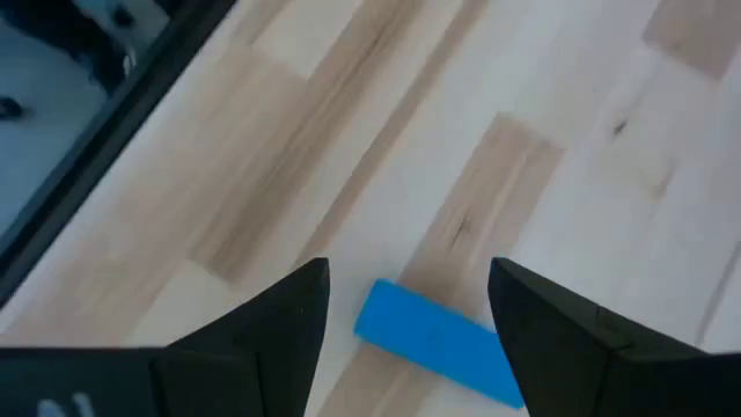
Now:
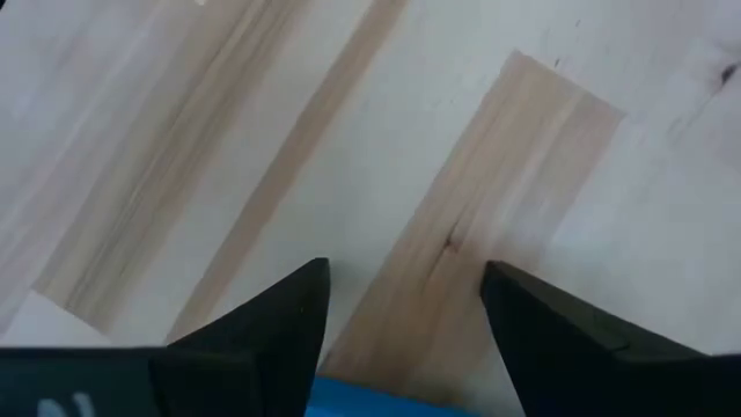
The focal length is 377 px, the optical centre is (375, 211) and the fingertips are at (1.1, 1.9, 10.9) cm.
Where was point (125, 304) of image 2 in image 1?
[251, 265]
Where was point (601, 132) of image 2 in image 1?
[551, 160]
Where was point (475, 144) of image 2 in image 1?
[477, 166]
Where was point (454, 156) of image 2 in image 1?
[464, 174]
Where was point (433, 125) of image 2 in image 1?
[452, 154]
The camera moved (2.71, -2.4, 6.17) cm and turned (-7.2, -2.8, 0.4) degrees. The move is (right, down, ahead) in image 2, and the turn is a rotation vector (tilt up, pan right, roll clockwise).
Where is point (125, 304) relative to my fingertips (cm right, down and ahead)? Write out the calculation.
Match in image 1: (251, 265)
Lens distortion: small
Corrected for the turn = (251, 265) rotated by (7.2, 2.8, -0.4) degrees = (272, 218)
Parallax in x = 272 − 125 = 147 px
Pixels from centre = 272 − 375 = -103 px
Depth = (focal length × move right − pixels from centre × move ahead) / parallax = (377 × 2.71 − (-103) × 6.17) / 147 = (1021.67 − (-635.51)) / 147 = 1657.18 / 147 = 11.3 cm
Right of the camera = (x − centre x) × depth / focal length = (125 − 375) × 11.3 / 377 = -7.5 cm
Down from the camera = (y − centre y) × depth / focal length = (304 − 211) × 11.3 / 377 = 2.8 cm
From the fingertips = (right, down, depth) − fingertips = (-7.5, 2.8, 11.3) − (1.1, 1.9, 10.9) = (-8.6, 0.9, 0.4) cm
Between the fingers? no
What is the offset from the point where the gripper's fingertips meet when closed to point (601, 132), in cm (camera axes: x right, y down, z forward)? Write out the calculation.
Match in image 1: (551, 160)
Lens distortion: small
Corrected for the turn = (551, 160) rotated by (7.2, 2.8, -0.4) degrees = (578, 107)
Parallax in y = 107 − 132 = -25 px
Pixels from centre = 107 − 211 = -104 px
Depth = (focal length × move down − pixels from centre × move ahead) / parallax = (377 × (-2.4) − (-104) × 6.17) / (-25) = (-904.8 − (-641.68)) / (-25) = -263.12 / (-25) = 10.5 cm
Right of the camera = (x − centre x) × depth / focal length = (601 − 375) × 10.5 / 377 = 6.3 cm
Down from the camera = (y − centre y) × depth / focal length = (132 − 211) × 10.5 / 377 = -2.2 cm
From the fingertips = (right, down, depth) − fingertips = (6.3, -2.2, 10.5) − (1.1, 1.9, 10.9) = (5.2, -4.1, -0.4) cm
Between the fingers? no
